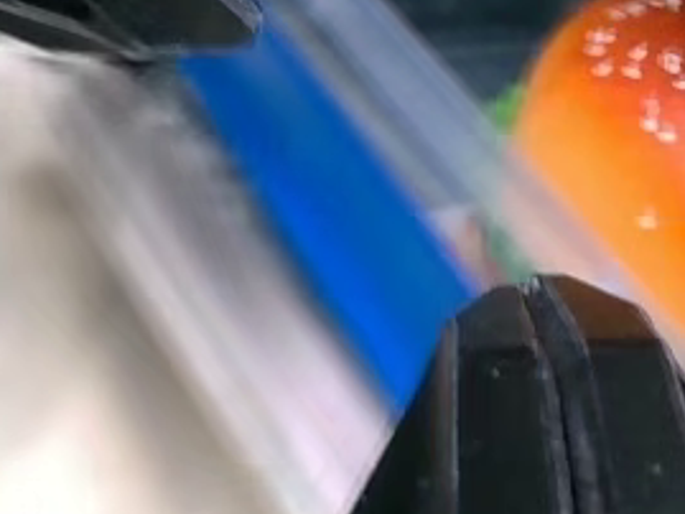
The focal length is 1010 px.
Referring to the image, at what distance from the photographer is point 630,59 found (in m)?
0.166

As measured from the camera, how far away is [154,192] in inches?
8.87

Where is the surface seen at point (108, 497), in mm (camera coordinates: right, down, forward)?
(-48, 50, 217)

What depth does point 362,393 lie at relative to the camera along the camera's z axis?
185 mm

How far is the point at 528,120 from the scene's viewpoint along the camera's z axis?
179 millimetres

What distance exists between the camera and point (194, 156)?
224mm

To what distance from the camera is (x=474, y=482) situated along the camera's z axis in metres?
0.063

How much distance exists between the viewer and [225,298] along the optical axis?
206 millimetres

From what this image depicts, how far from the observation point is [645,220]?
0.518 ft

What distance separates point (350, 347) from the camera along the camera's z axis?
18.9cm
